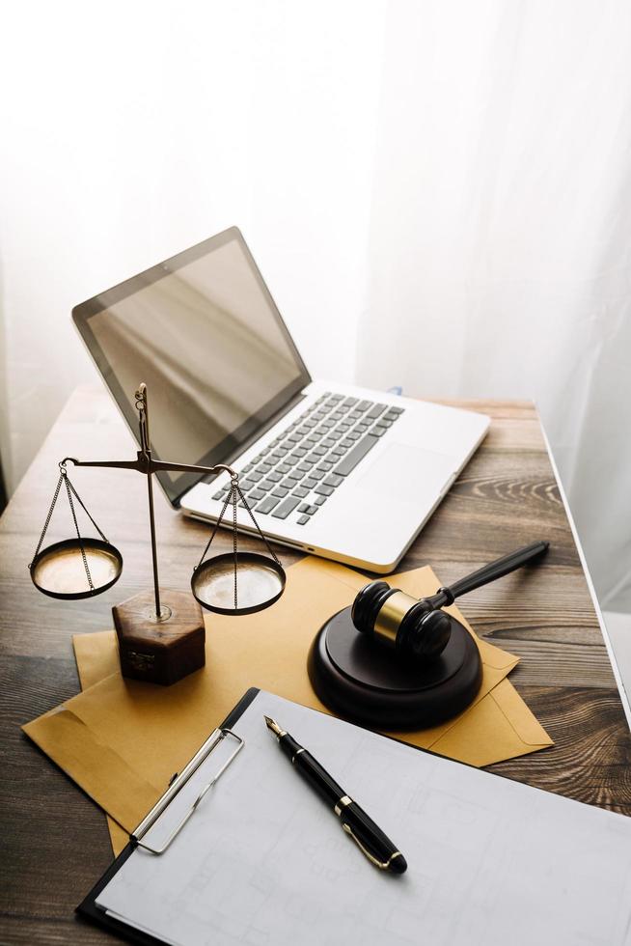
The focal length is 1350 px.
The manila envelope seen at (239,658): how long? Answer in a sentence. My estimate is 0.331 m.
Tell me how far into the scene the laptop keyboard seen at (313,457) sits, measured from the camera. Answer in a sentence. The laptop keyboard seen at (313,457) sits about 1.162 m away.
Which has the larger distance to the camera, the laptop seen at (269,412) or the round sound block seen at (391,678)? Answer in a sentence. I think the laptop.
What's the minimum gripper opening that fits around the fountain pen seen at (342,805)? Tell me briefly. The fountain pen seen at (342,805): about 0.013 m.
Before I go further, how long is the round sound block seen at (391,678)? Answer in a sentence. My estimate is 0.114 m.
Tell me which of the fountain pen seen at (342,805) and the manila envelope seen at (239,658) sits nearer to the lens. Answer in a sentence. The fountain pen is nearer.
